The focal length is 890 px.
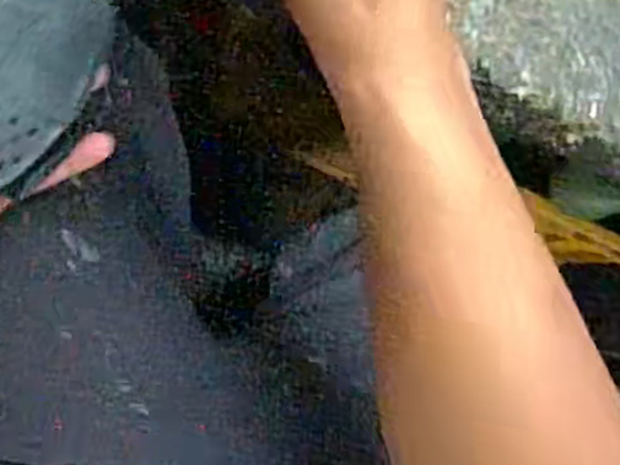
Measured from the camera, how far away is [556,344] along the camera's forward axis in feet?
1.258

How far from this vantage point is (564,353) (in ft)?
1.268

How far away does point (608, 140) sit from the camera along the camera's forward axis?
0.559 m

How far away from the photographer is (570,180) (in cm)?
55.5

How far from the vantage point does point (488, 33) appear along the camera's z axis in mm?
528

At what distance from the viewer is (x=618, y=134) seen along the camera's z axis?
56.1 cm

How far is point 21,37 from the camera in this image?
0.419m
